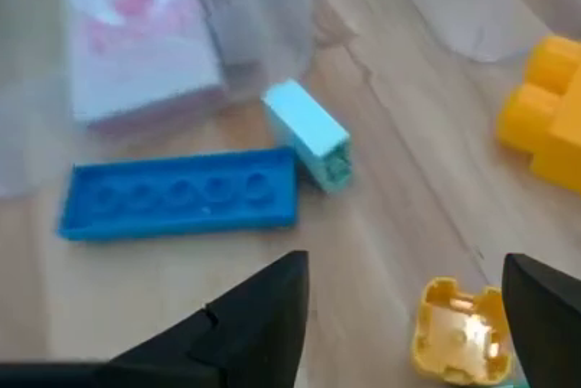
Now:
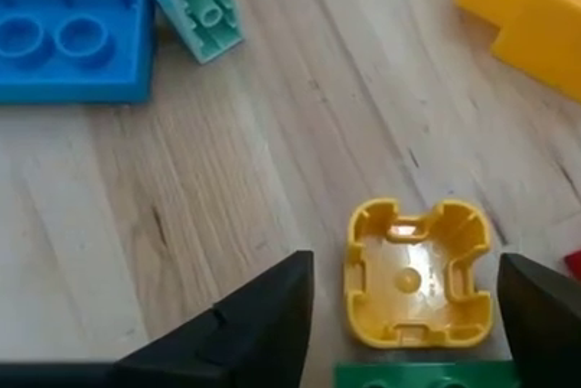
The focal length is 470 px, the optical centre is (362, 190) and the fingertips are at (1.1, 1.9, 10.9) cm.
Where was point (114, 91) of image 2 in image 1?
[278, 220]
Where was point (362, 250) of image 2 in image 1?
[429, 309]
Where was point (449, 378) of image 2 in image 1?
out of view
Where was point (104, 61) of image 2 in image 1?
[270, 200]
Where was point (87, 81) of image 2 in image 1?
[262, 215]
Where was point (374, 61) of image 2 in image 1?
[444, 184]
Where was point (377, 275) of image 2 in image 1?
[440, 329]
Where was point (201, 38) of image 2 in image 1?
[331, 181]
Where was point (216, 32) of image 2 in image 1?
[340, 176]
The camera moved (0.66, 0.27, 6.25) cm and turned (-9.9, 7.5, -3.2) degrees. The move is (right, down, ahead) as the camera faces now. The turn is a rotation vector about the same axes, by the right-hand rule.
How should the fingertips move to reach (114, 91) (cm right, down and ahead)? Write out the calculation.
Same point in image 1: (278, 220)
Lens distortion: small
With the camera's turn undone = (278, 220) rotated by (9.9, -7.5, 3.2) degrees = (213, 131)
Disparity in x = 213 - 114 = 99 px
Pixels from centre = 213 - 362 = -149 px
Depth = (focal length * move right - pixels from centre * move ahead) / disparity = (470 * 0.66 - (-149) * 6.25) / 99 = (310.2 - (-931.25)) / 99 = 1241.45 / 99 = 12.5 cm
Right of the camera = (x - centre x) * depth / focal length = (114 - 362) * 12.5 / 470 = -6.6 cm
Down from the camera = (y - centre y) * depth / focal length = (91 - 190) * 12.5 / 470 = -2.6 cm
From the fingertips = (right, down, depth) - fingertips = (-6.6, -2.6, 12.5) - (1.1, 1.9, 10.9) = (-7.7, -4.5, 1.6) cm
If I closed now, would that point be between the fingertips? no
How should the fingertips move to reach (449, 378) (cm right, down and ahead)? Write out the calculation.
Same point in image 1: out of view, so can't triangulate
Depth by eye ≈ 9.6 cm
Right of the camera = (x - centre x) * depth / focal length = (449 - 362) * 9.6 / 470 = 1.8 cm
Down from the camera = (y - centre y) * depth / focal length = (378 - 190) * 9.6 / 470 = 3.8 cm
From the fingertips = (right, down, depth) - fingertips = (1.8, 3.8, 9.6) - (1.1, 1.9, 10.9) = (0.7, 1.9, -1.3) cm
If I closed now, would that point be between the fingertips? maybe
